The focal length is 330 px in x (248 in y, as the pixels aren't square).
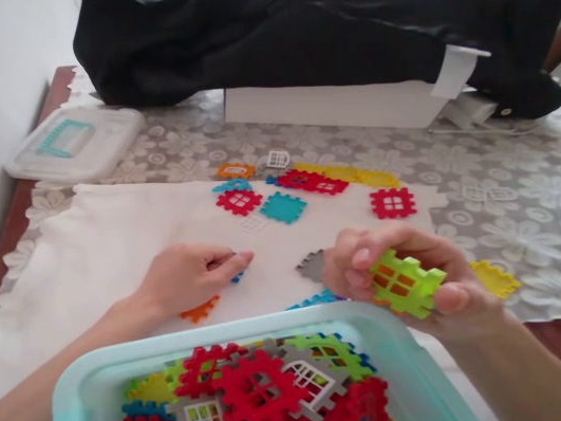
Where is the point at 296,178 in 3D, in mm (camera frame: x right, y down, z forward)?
(19, -57, 504)

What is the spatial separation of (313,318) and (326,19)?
480mm

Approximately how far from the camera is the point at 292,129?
638mm

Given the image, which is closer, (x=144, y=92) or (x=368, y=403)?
(x=368, y=403)

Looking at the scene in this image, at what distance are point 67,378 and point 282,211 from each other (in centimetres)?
35.8

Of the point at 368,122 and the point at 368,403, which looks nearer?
the point at 368,403

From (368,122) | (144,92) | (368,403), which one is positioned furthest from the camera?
(368,122)

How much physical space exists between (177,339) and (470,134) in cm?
66.0

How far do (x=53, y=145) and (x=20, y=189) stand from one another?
121 millimetres

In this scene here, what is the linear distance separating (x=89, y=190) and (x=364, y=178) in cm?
39.1

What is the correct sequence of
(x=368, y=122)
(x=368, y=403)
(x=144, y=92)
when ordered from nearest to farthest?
(x=368, y=403) < (x=144, y=92) < (x=368, y=122)

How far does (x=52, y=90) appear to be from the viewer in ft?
2.23

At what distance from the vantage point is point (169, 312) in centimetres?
29.3

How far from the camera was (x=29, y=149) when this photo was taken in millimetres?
506

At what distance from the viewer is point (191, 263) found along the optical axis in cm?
31.7

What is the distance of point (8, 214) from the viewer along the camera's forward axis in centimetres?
41.2

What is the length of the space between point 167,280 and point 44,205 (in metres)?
0.28

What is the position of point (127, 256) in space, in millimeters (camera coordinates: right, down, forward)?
(-182, 71, 371)

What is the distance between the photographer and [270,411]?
20.0 centimetres

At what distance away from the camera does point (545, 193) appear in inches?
22.86

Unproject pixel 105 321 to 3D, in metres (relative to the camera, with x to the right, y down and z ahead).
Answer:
(-0.161, 0.137, 0.273)

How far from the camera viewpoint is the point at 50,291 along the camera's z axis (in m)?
0.32
